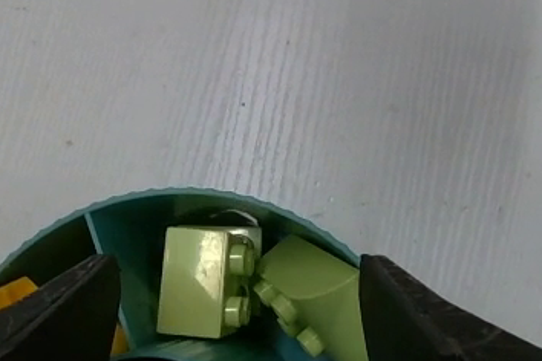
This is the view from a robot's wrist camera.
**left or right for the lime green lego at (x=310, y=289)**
right

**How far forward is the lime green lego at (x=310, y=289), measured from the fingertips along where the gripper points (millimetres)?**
9 mm

